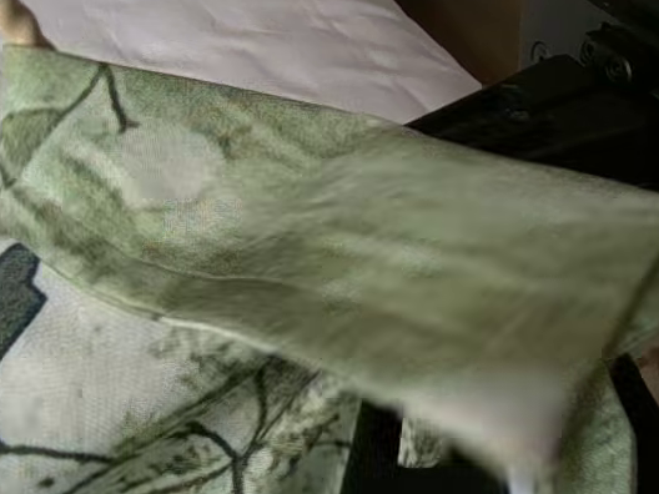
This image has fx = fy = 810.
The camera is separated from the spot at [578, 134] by 171 millimetres.
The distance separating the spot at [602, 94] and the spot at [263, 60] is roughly 360 millimetres.
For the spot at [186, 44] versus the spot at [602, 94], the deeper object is the spot at [186, 44].
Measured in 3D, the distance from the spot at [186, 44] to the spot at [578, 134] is 389 millimetres.
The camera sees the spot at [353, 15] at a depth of 564 millimetres.
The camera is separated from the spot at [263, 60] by 516 millimetres.
